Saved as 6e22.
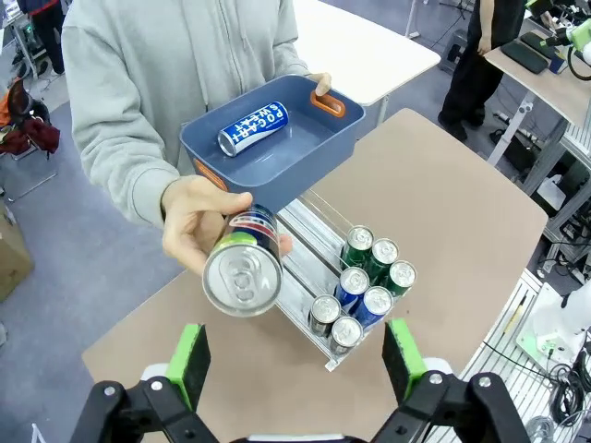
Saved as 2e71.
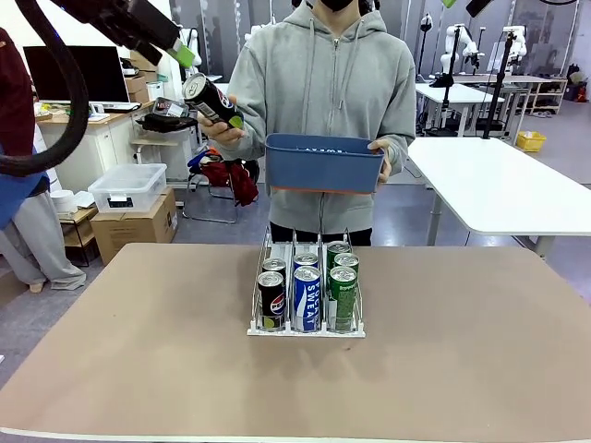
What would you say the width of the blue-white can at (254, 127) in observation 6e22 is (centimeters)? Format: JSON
{"result_cm": 4.9}
